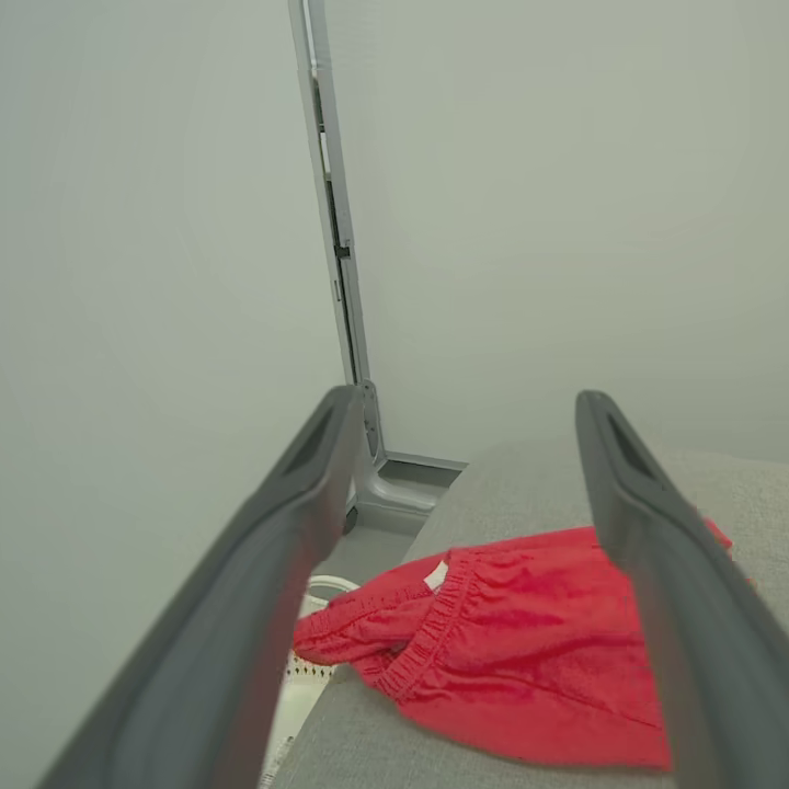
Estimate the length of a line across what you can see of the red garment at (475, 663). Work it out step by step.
True size: about 12.5 cm
Edge pixels: (456, 549), (490, 752)
Size in the image = sqrt((490 - 456)^2 + (752 - 549)^2) = 206 px
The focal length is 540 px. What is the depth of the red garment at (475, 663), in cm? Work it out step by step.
Depth = focal length * true size / size in the image = 540 * 12.5 / 206 = 32.8 cm
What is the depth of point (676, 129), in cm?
70.8
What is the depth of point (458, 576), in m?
0.358
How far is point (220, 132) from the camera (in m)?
0.589
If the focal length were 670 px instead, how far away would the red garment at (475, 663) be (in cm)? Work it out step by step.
Depth = focal length * true size / size in the image = 670 * 12.5 / 206 = 40.7 cm
